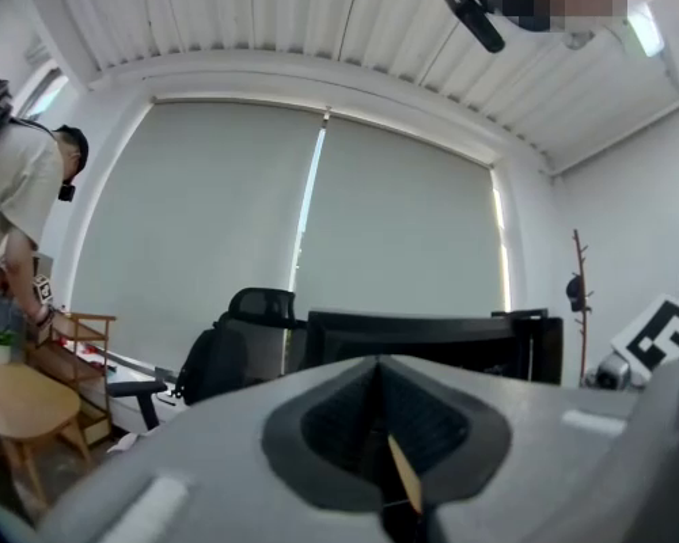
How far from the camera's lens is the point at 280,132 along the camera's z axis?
1.33 meters

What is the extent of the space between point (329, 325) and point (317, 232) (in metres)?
1.10

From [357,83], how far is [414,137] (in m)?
0.66

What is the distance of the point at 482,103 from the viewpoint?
1216 mm

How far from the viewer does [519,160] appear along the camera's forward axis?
1476 mm

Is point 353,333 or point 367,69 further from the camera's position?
point 367,69

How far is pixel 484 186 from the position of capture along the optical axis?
60.92 inches

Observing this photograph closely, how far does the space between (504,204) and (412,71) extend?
1.46 meters

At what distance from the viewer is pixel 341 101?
50.96 inches

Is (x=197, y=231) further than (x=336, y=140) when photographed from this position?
No

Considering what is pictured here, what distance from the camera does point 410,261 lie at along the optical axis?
134.2cm

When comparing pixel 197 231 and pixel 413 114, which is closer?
pixel 197 231

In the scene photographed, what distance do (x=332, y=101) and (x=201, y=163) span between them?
3.528 feet

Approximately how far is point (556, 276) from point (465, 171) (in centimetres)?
141.5

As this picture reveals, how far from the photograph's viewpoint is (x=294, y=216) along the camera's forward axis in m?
1.28

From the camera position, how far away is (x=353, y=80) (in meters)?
1.19

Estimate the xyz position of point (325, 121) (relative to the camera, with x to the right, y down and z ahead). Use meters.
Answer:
(-0.147, -1.186, 1.392)

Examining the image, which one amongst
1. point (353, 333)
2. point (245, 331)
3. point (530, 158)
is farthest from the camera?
point (530, 158)

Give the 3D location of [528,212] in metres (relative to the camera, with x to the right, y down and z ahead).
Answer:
(1.771, -0.544, 1.385)

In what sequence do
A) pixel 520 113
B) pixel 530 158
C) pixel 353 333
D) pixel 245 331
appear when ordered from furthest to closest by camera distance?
1. pixel 530 158
2. pixel 520 113
3. pixel 245 331
4. pixel 353 333

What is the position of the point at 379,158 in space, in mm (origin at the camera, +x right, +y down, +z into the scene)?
(291, -876, 1410)

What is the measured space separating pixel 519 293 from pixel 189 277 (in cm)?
243.9

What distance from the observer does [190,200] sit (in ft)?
3.91
